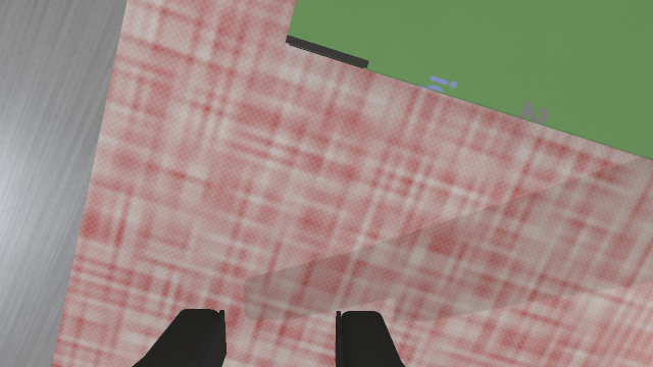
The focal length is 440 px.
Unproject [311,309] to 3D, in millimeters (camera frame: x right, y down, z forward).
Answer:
(-4, 32, 113)

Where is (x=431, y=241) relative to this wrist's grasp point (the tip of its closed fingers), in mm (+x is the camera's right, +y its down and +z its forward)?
(36, -21, 4)

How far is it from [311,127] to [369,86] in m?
0.016

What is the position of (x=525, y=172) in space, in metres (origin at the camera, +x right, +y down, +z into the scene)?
(0.047, -0.003, 0.104)

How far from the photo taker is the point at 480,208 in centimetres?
10.6

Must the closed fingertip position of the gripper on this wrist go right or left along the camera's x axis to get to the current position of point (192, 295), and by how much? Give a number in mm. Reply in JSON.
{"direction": "left", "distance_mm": 23}

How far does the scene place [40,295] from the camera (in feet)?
0.366

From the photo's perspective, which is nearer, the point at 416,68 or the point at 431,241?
the point at 416,68

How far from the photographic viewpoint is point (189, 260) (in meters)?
0.109

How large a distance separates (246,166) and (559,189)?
0.075m

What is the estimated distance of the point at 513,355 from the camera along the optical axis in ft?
0.382

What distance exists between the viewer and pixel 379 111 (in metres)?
0.100

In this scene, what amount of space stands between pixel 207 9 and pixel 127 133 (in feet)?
0.110

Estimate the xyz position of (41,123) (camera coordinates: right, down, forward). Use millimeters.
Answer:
(-65, -14, 101)

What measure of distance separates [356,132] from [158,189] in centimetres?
4.9

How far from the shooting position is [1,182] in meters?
0.104

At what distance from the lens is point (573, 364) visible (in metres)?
0.117

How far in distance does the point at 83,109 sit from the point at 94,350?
63mm

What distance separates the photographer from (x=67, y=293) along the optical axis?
11.1cm

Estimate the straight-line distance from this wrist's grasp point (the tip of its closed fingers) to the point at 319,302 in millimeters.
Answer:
13

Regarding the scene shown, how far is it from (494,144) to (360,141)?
3.1cm

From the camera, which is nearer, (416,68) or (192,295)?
(416,68)

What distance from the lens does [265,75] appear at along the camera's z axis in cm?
9.8
